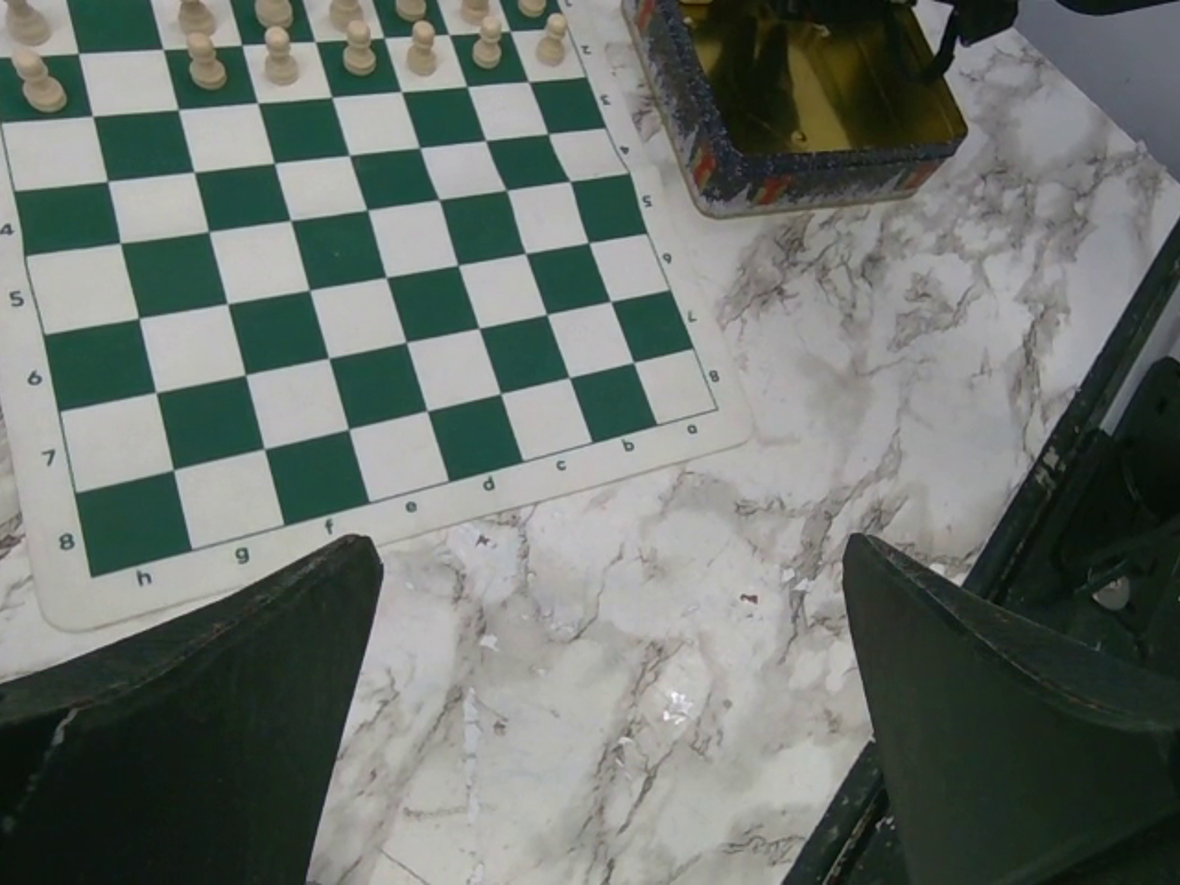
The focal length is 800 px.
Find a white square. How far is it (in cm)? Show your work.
Pixel: (257, 257)
Opposite edges: (220, 268), (299, 254)
Span in pixels = √((299 − 220)² + (268 − 254)²) = 80 px
Real span ≈ 3.7 cm
Distance = focal length × real span ÷ span in pixels = 800 × 3.7 ÷ 80 = 37.0 cm
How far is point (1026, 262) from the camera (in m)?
0.549
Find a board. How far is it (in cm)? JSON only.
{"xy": [349, 321], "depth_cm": 38.8}
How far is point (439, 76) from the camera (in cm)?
44.8
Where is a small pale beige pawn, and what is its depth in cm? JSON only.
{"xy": [39, 87], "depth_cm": 37.0}
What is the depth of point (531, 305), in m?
0.421
